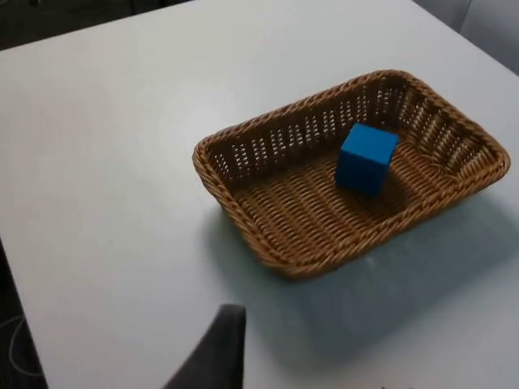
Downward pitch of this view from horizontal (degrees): 49
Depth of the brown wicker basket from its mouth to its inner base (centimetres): 6.2
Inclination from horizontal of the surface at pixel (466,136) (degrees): 78
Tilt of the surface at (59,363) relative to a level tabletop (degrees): 0
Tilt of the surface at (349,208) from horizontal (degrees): 2
